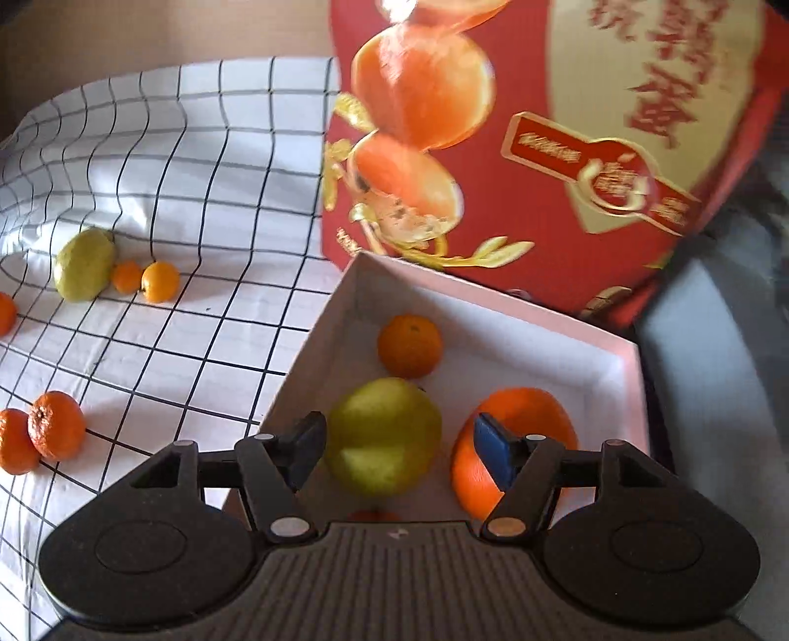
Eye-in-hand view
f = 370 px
How far do you reckon the glossy orange at pixel (533, 409) is from the pink cardboard box at pixel (617, 365)?
99 millimetres.
Measured side to side, is the smooth yellow-green pear at pixel (382, 437) larger than 96 millimetres?
No.
Report the depth value at the smooth yellow-green pear at pixel (382, 437).
166 millimetres.
